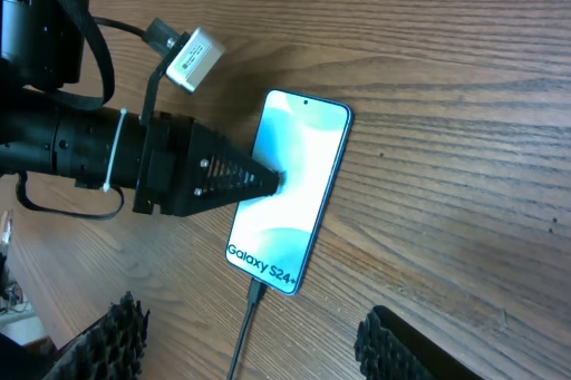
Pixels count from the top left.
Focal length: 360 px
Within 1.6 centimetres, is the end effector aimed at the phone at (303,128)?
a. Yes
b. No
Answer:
b
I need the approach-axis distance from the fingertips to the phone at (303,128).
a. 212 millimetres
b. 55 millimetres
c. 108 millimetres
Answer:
a
